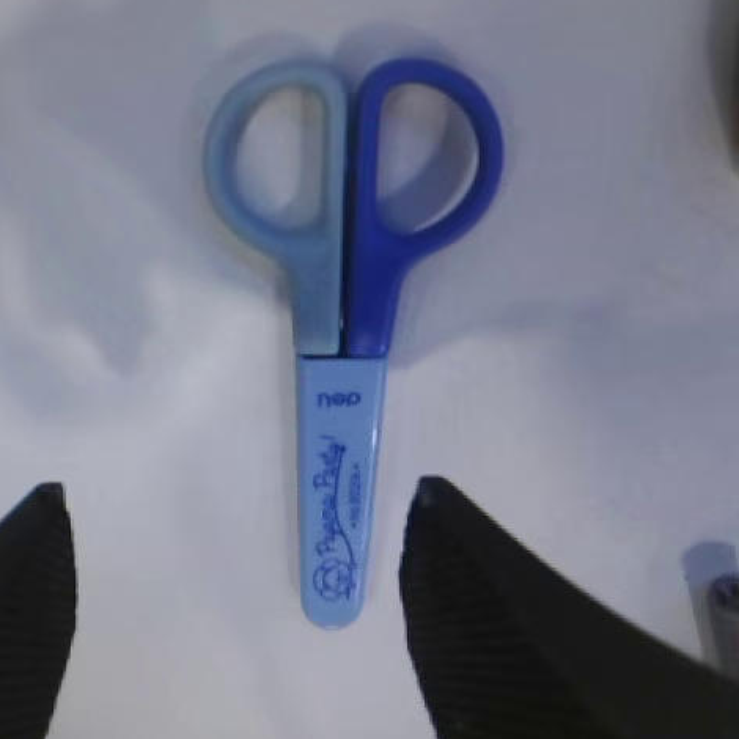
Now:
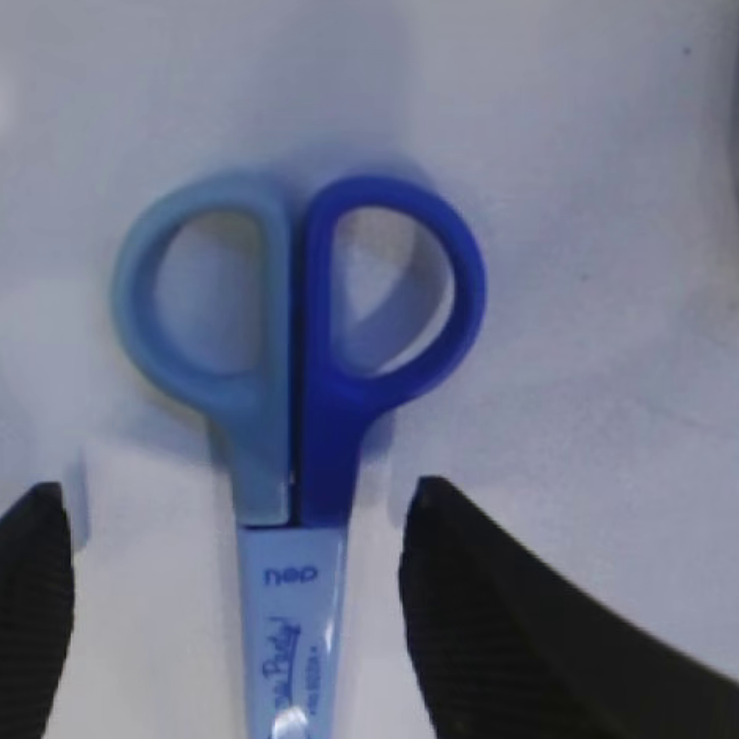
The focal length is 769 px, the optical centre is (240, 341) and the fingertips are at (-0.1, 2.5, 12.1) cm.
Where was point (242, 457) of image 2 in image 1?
[302, 296]
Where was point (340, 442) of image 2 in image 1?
[382, 288]
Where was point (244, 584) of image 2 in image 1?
[300, 405]
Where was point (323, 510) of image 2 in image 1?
[367, 343]
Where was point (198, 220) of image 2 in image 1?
[275, 95]
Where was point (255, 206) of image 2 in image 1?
[320, 83]
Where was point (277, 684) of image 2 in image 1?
[325, 497]
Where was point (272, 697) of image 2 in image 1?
[321, 508]
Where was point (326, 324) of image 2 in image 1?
[373, 186]
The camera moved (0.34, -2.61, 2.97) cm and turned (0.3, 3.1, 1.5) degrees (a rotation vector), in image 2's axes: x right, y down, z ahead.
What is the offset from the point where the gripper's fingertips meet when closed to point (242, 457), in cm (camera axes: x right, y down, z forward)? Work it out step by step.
Same point in image 1: (302, 296)
Lens distortion: small
With the camera's turn undone = (302, 296) rotated by (-0.3, -3.1, -1.5) degrees = (259, 299)
Shift in y = 299 − 457 = -158 px
Pixels from centre = 299 − 341 = -42 px
Depth = (focal length × move down − pixels from centre × move ahead) ÷ shift = (769 × (-2.61) − (-42) × 2.97) ÷ (-158) = (-2007.09 − (-124.74)) ÷ (-158) = -1882.35 ÷ (-158) = 11.9 cm
Right of the camera = (x − centre x) × depth ÷ focal length = (242 − 240) × 11.9 ÷ 769 = 0.0 cm
Down from the camera = (y − centre y) × depth ÷ focal length = (457 − 341) × 11.9 ÷ 769 = 1.8 cm
Offset = (right, down, depth) − fingertips = (0.0, 1.8, 11.9) − (-0.1, 2.5, 12.1) = (0.1, -0.7, -0.2) cm
Between the fingers? yes
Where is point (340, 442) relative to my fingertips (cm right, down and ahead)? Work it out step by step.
Same point in image 1: (382, 288)
Lens distortion: small
With the camera's turn undone = (382, 288) rotated by (-0.3, -3.1, -1.5) degrees = (338, 289)
Shift in y = 289 − 442 = -153 px
Pixels from centre = 289 − 341 = -52 px
Depth = (focal length × move down − pixels from centre × move ahead) ÷ shift = (769 × (-2.61) − (-52) × 2.97) ÷ (-153) = (-2007.09 − (-154.44)) ÷ (-153) = -1852.65 ÷ (-153) = 12.1 cm
Right of the camera = (x − centre x) × depth ÷ focal length = (340 − 240) × 12.1 ÷ 769 = 1.6 cm
Down from the camera = (y − centre y) × depth ÷ focal length = (442 − 341) × 12.1 ÷ 769 = 1.6 cm
Offset = (right, down, depth) − fingertips = (1.6, 1.6, 12.1) − (-0.1, 2.5, 12.1) = (1.7, -0.9, 0.0) cm
Between the fingers? yes
